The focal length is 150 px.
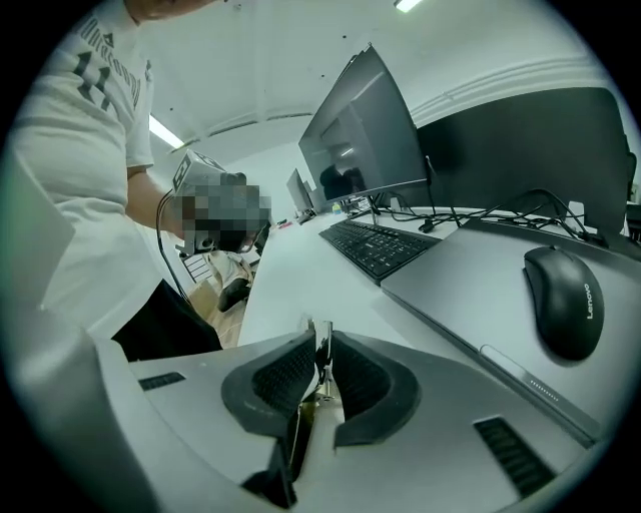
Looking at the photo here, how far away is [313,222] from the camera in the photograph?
1065mm

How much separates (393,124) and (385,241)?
0.28 meters

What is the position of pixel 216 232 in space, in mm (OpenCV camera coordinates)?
(-171, -39, 211)

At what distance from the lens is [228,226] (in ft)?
0.58

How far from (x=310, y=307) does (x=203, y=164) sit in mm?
271

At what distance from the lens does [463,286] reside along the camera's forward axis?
12.2 centimetres

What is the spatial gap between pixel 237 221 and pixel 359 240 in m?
0.27

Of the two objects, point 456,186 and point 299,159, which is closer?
point 456,186

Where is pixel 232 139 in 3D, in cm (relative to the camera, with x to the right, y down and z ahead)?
(-222.2, -287.6, 281.0)

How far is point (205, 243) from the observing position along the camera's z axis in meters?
0.20

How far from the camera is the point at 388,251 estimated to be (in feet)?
0.82

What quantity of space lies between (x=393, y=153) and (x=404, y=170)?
51 millimetres

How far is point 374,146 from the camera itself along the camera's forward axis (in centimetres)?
34.6

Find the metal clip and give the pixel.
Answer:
(322,354)

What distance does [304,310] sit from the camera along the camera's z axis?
226 millimetres

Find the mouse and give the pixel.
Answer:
[567, 300]

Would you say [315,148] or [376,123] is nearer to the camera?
[376,123]

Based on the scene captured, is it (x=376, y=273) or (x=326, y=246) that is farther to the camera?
(x=326, y=246)

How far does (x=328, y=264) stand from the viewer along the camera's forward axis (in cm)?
34.7
